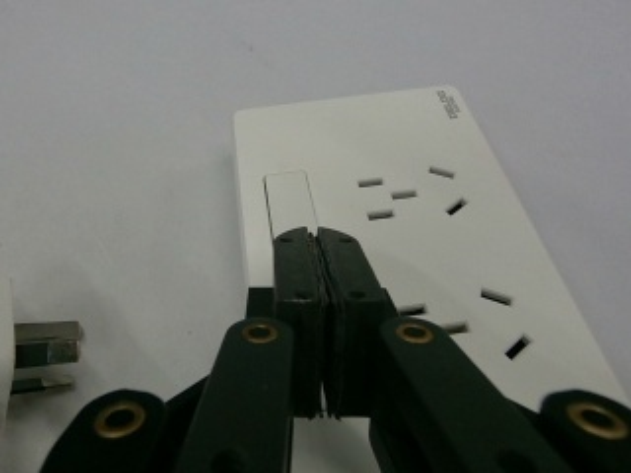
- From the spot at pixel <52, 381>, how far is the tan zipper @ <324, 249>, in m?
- I can't answer that: there isn't a tan zipper in the photo.
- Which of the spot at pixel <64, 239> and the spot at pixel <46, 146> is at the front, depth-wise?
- the spot at pixel <64, 239>
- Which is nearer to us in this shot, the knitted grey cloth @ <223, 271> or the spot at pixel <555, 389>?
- I can't see the knitted grey cloth here.
